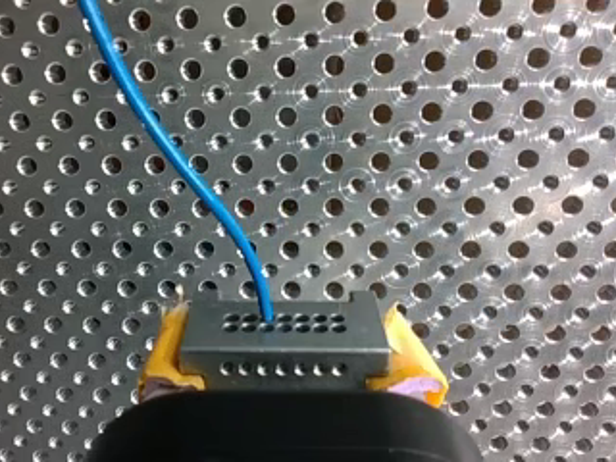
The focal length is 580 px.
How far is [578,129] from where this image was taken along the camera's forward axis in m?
0.246

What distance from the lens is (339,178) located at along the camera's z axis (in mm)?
256

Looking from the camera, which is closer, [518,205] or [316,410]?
[316,410]

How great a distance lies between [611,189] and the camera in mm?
252

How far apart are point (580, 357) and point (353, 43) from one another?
0.176 m

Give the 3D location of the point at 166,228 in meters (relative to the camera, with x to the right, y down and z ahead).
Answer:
(-0.066, -0.001, 0.267)

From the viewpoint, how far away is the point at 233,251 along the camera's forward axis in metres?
0.269

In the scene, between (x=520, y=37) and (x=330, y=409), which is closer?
(x=330, y=409)

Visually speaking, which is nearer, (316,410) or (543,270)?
(316,410)

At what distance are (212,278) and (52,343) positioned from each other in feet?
0.303

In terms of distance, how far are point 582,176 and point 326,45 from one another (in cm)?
12.0

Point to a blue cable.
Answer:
(174,154)

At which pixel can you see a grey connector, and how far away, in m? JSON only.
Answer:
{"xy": [282, 339], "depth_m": 0.115}

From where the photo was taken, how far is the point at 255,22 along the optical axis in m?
0.240

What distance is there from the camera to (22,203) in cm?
26.7

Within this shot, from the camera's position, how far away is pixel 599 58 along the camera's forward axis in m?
0.239

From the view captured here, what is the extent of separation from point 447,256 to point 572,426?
107 millimetres

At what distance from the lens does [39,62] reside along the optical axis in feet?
0.814

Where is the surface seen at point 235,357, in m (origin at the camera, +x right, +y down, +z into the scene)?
(-0.014, 0.025, 0.113)
